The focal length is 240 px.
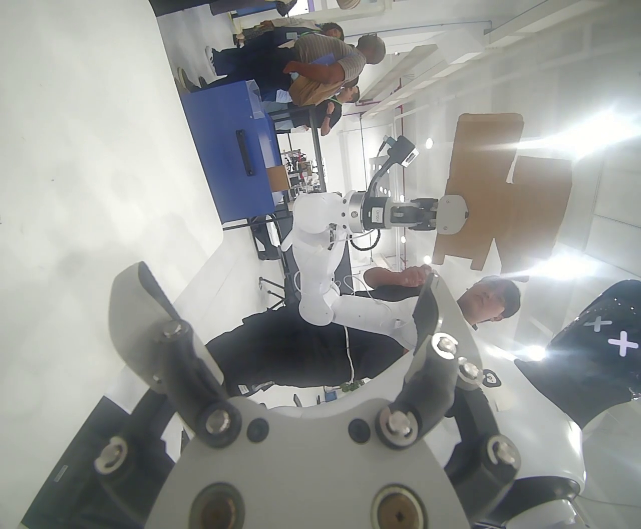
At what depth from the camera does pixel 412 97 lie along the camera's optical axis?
6.090m

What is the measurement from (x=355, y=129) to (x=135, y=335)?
7717 mm

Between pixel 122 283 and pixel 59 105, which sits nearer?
pixel 122 283

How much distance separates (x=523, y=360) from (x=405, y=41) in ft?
21.129

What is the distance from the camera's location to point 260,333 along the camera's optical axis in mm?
1097

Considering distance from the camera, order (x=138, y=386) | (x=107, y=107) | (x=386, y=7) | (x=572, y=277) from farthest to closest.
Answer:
(x=386, y=7) > (x=572, y=277) > (x=138, y=386) > (x=107, y=107)

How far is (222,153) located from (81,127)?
502mm

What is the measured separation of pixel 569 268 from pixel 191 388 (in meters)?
5.647

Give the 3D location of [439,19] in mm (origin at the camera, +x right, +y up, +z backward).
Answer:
(2372, 4517, -4025)

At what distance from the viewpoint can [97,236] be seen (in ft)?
0.959

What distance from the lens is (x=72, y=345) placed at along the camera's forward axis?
0.778 ft

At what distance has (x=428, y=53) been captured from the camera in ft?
16.461

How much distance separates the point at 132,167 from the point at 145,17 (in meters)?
0.377

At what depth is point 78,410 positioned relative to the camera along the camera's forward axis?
228 millimetres

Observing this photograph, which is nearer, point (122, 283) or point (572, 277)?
point (122, 283)

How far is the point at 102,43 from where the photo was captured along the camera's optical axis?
333 millimetres

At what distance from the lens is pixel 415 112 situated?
6.067 metres

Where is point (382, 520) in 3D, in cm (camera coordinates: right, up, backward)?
(1.4, -5.2, -4.5)

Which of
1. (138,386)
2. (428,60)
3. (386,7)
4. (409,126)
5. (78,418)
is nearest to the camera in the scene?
(78,418)

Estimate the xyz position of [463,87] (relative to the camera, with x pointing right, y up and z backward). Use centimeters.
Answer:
(320.9, 371.5, -478.9)

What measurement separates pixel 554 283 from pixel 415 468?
580.4 cm

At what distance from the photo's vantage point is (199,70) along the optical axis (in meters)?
2.304

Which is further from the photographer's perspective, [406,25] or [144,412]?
[406,25]
